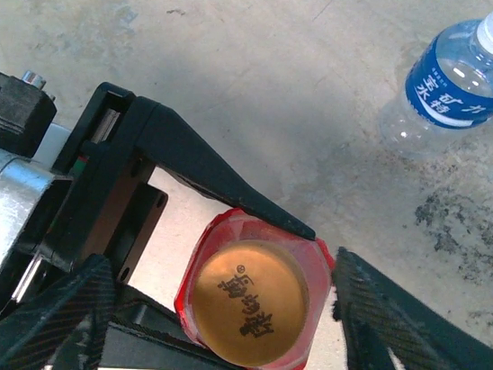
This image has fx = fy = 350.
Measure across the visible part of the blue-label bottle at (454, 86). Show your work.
Physical size: about 6.6 cm
Endpoints: (427, 48), (481, 124)
Apparent size = sqrt((481 - 427)^2 + (124 - 48)^2) = 93 px
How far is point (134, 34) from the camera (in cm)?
40.0
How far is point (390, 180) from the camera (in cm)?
31.8
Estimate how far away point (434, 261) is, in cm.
29.2
